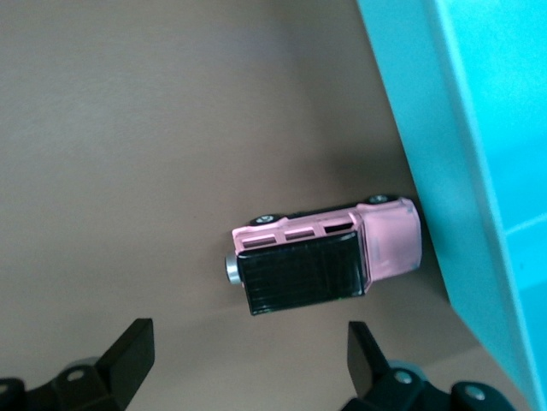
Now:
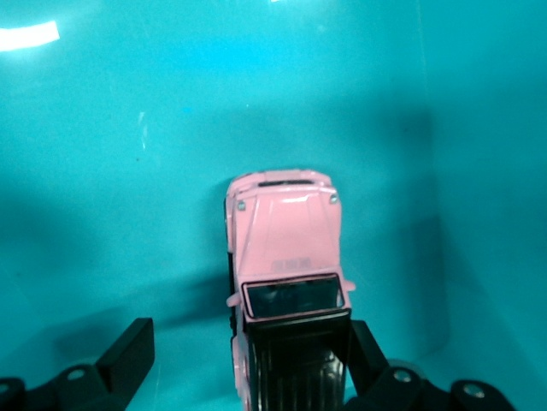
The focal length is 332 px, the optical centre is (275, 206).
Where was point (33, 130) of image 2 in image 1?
out of view
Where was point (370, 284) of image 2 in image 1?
out of view
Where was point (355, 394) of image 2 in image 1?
on the gripper
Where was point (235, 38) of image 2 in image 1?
out of view
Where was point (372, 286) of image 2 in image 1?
out of view
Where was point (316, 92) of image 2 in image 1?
out of view
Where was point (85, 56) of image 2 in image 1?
out of view
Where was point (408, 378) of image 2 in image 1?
on the gripper
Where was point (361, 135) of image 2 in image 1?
out of view
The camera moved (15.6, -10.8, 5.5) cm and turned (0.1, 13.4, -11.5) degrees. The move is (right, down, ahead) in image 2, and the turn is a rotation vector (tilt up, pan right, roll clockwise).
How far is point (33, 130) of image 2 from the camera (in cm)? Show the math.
Same point in image 1: out of view, so can't triangulate
Estimated depth ≈ 14.3 cm
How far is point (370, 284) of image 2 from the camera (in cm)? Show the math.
Same point in image 1: out of view, so can't triangulate
Estimated depth ≈ 20.5 cm
